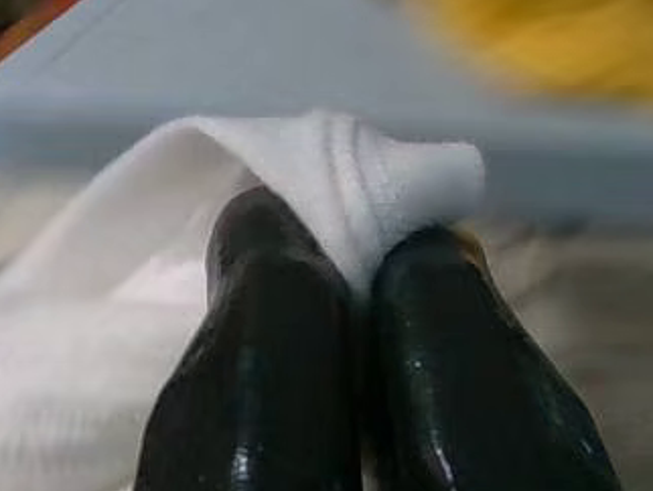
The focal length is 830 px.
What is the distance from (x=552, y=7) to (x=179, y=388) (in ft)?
1.197

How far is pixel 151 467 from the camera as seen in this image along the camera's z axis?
64 mm

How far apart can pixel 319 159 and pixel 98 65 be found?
1.114 feet

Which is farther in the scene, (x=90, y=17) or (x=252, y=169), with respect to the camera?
(x=90, y=17)

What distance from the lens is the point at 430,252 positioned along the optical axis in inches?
3.02

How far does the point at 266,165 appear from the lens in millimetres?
92

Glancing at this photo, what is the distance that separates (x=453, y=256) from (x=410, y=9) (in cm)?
40.5

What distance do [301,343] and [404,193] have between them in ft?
0.076

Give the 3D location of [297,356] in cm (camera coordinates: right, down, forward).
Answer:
(-0.2, 0.9, 6.6)

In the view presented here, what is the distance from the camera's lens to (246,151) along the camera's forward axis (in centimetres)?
9.9

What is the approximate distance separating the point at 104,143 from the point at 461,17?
186mm

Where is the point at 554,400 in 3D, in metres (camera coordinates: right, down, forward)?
(0.017, 0.012, 0.064)

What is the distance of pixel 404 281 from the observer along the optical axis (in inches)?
2.90

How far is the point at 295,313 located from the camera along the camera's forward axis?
69mm

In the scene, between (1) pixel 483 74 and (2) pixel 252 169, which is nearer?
(2) pixel 252 169

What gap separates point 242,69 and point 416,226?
0.323m

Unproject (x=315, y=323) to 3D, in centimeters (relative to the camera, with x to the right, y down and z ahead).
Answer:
(-0.1, 0.6, 6.9)

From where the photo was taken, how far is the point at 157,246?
126mm

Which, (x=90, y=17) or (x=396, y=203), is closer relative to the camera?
(x=396, y=203)

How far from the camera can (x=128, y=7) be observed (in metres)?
0.469

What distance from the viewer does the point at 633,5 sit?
14.73 inches
